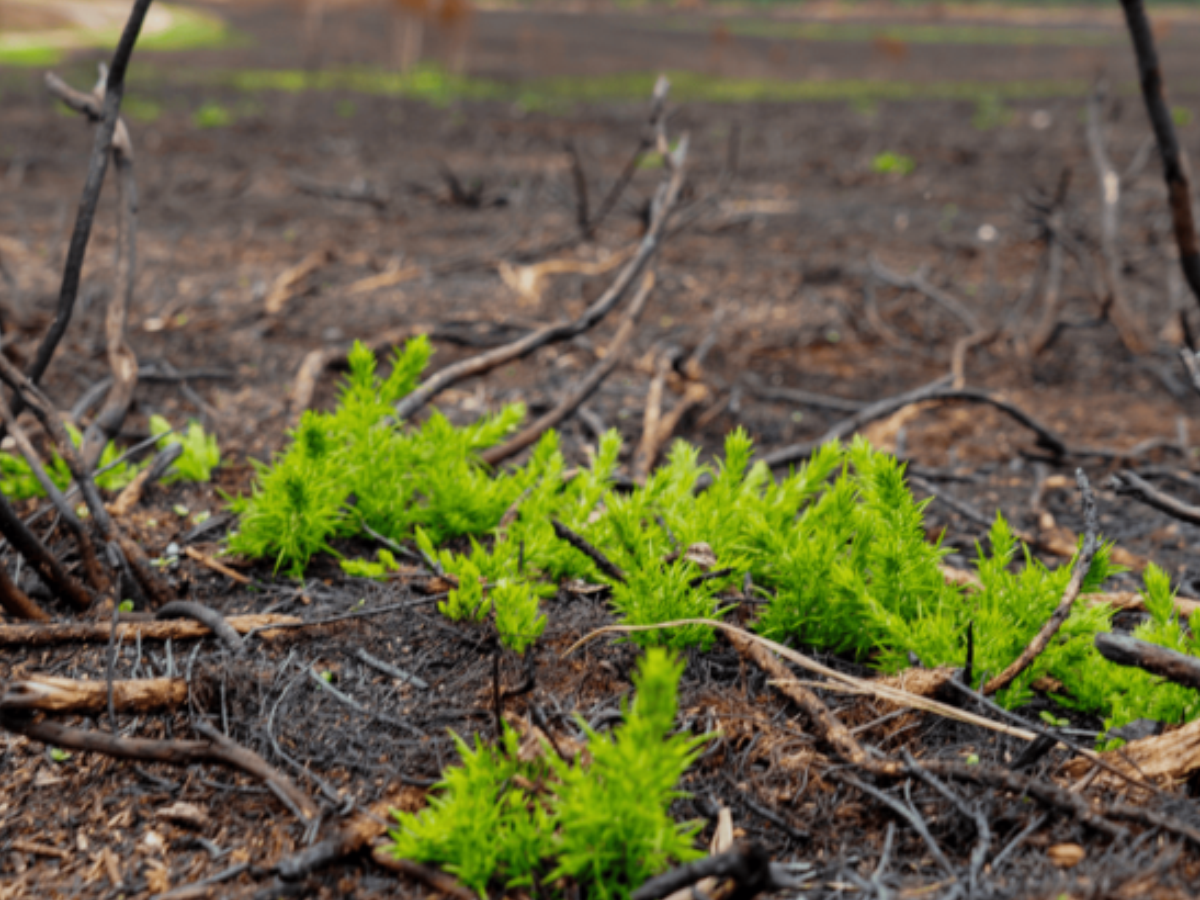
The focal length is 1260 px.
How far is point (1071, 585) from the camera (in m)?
2.021
